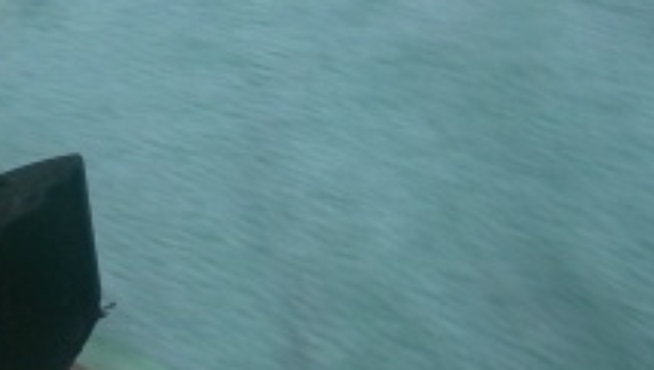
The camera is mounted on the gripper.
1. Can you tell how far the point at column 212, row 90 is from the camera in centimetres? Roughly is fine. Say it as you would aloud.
Sixteen centimetres
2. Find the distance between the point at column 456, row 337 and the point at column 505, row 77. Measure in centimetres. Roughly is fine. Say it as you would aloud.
Six centimetres
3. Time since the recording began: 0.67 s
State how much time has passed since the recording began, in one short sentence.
0.67 s have passed since the recording began.
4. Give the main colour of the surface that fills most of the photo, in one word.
Teal
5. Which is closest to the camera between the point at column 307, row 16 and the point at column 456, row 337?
The point at column 456, row 337
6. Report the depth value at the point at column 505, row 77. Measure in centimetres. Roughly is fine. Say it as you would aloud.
Fifteen centimetres
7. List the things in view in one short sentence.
A dark, angular piece is at the left edge, in front of a streaky blue-green surface.
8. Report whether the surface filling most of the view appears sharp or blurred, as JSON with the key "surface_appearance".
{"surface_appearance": "blurred"}
